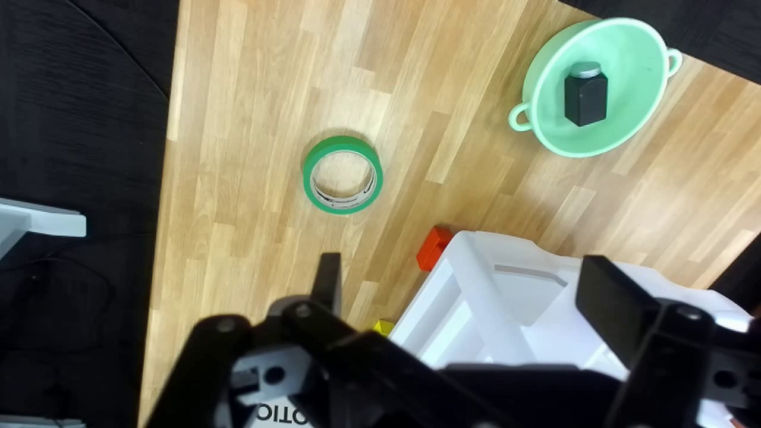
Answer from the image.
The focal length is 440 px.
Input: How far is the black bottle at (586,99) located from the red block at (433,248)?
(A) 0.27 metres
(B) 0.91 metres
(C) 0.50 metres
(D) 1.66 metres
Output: (A) 0.27 metres
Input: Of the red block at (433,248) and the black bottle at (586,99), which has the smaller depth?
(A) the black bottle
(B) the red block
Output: (A) the black bottle
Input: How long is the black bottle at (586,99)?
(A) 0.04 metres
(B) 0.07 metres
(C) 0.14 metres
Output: (B) 0.07 metres
